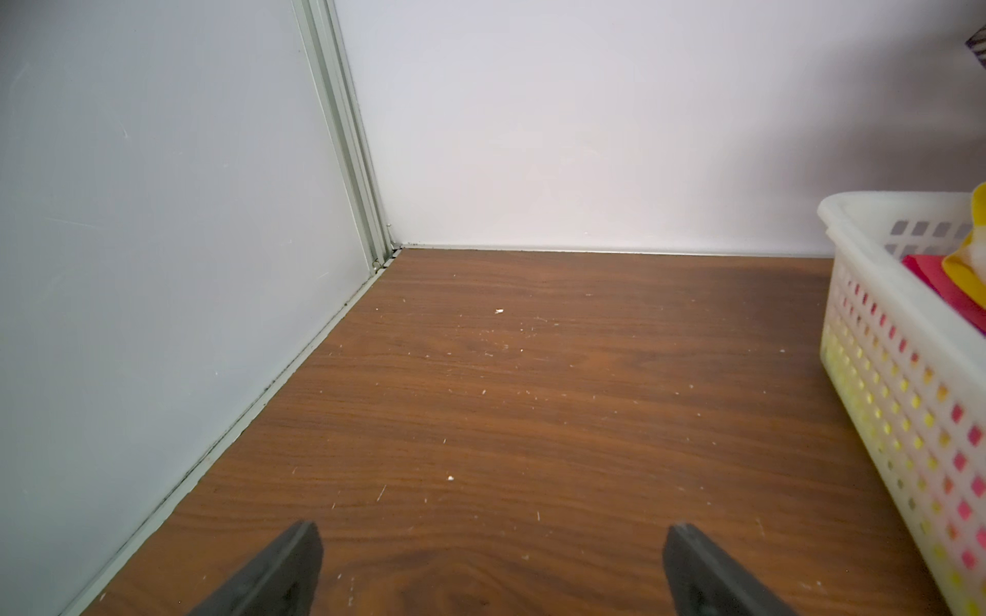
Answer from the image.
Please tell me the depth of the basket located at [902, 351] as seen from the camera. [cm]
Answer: I'd estimate 16.4 centimeters.
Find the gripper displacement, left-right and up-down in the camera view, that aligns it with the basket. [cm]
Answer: 19.4 centimeters to the right and 0.7 centimeters up should do it.
